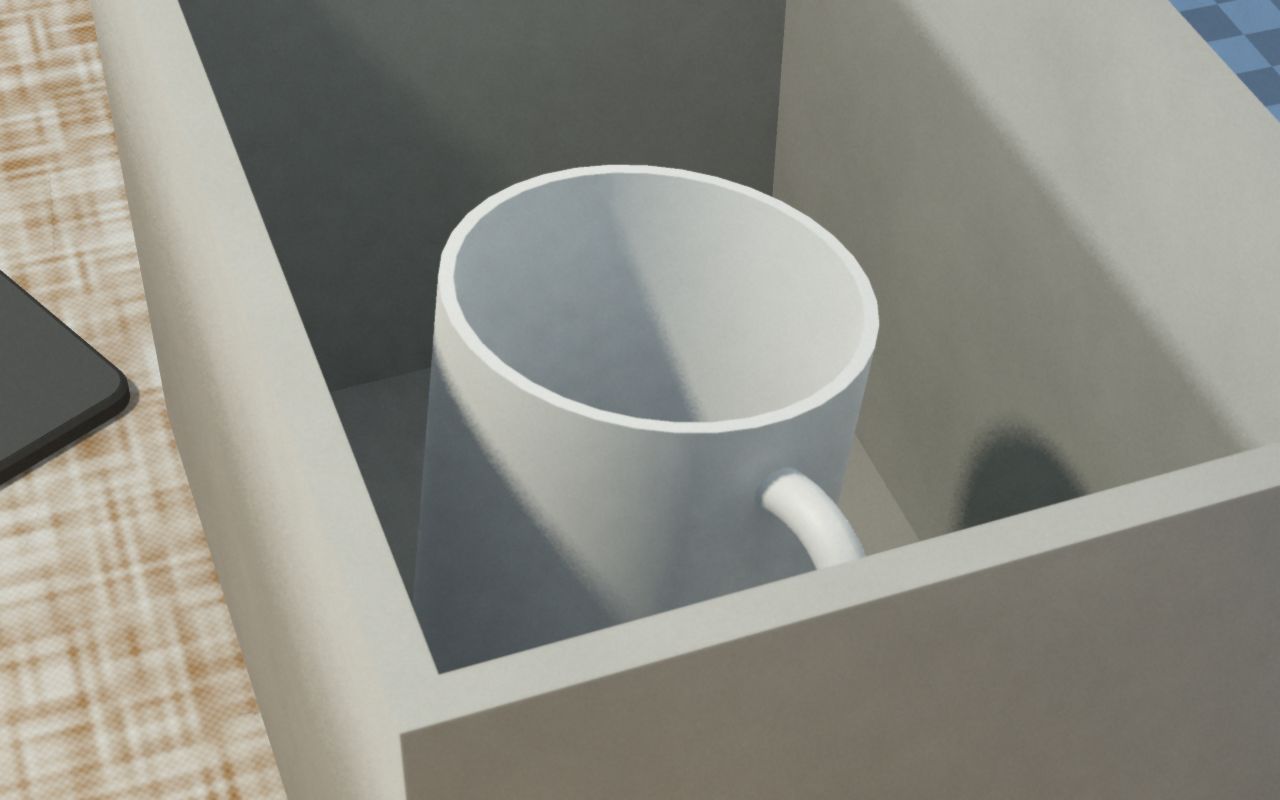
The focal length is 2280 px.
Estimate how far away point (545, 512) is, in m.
0.454
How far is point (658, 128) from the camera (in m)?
0.666
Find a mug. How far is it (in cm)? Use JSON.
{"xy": [641, 342], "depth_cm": 53.2}
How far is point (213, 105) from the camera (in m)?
0.439
